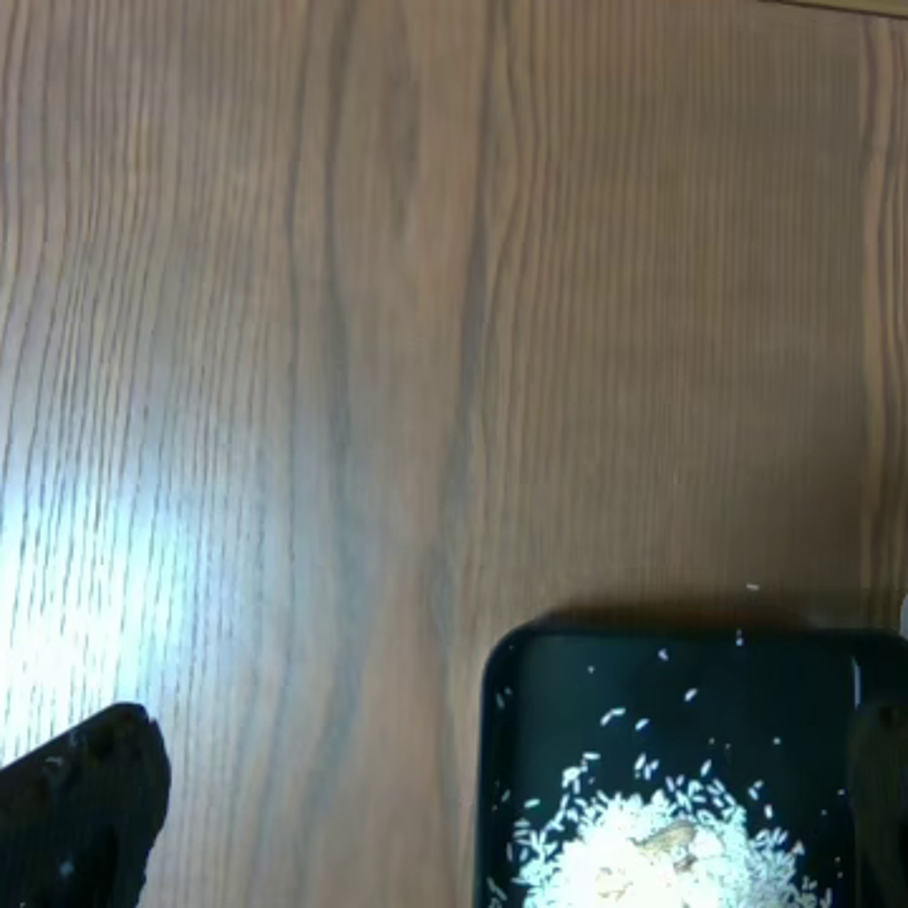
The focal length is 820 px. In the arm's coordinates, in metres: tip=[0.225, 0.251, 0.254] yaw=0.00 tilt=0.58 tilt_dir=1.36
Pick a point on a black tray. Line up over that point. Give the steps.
Black tray: at (783, 682)
Going straight down, the gripper lands at: (411, 599)
Gap right in the image ≈ 0.168 m
Gap up in the image ≈ -0.036 m
Image right, in the arm's axes = (cos(yaw), sin(yaw)) = (cos(0.00), sin(0.00)) = (1.000, 0.000)
Image up, in the arm's axes = (-sin(yaw), cos(yaw)) = (0.000, 1.000)
Move = gap right · image right + gap up · image up = 0.168 · (1.000, 0.000) + (-0.036) · (0.000, 1.000) = (0.168, -0.036) m
Target = tip + move = (0.225, 0.251) + (0.168, -0.036) = (0.393, 0.215) m
Length of the move = √(0.168² + (-0.036)²) = 0.172 m
Lined up already (within 0.02 m)? 0.172 ≥ 0.02, so no
